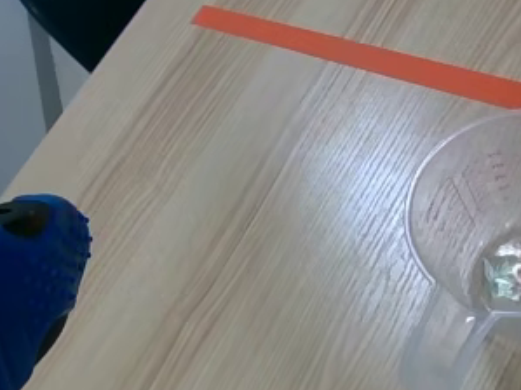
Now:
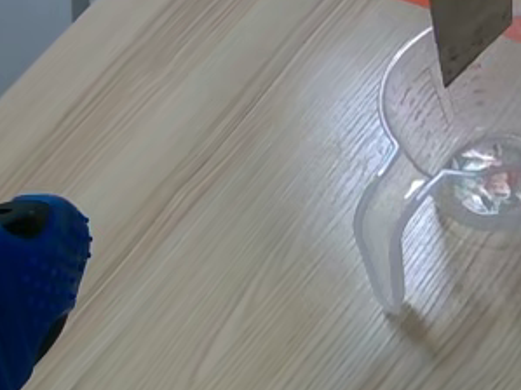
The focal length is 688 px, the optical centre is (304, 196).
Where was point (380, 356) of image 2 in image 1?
out of view
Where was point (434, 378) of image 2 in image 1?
out of view
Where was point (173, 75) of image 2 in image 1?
[162, 186]
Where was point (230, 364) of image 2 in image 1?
out of view
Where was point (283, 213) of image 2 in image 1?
[306, 338]
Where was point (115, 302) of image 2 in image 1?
out of view
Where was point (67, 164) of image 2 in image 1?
hidden
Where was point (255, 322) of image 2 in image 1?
out of view
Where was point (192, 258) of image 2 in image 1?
out of view
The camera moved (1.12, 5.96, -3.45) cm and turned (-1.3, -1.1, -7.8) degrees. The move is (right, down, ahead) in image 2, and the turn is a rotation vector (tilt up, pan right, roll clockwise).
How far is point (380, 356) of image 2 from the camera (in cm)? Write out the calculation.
Same point in image 1: out of view, so can't triangulate
Depth by eye ≈ 35.4 cm
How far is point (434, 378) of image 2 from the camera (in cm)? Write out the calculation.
Same point in image 1: out of view, so can't triangulate
Depth by eye ≈ 34.0 cm
